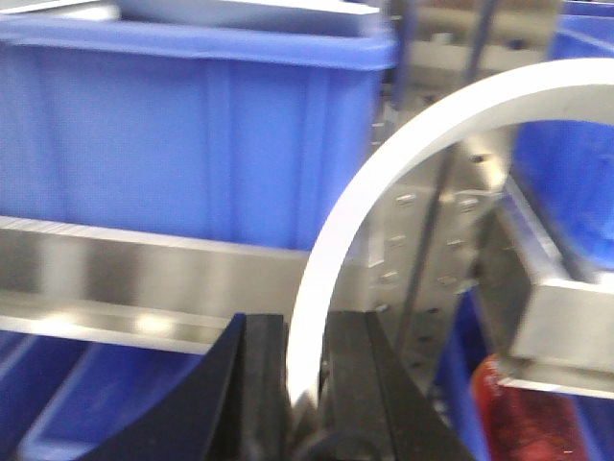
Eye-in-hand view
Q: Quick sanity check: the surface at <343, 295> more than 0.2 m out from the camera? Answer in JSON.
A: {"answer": true}
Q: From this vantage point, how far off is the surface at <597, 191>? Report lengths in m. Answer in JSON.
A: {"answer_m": 0.417}
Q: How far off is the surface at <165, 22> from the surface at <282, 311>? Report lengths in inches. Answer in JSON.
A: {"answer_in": 9.9}
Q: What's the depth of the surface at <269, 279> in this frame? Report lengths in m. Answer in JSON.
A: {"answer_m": 0.356}
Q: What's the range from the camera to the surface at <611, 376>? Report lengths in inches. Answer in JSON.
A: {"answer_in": 14.5}
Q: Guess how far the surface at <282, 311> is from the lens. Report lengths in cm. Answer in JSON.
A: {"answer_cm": 37.3}
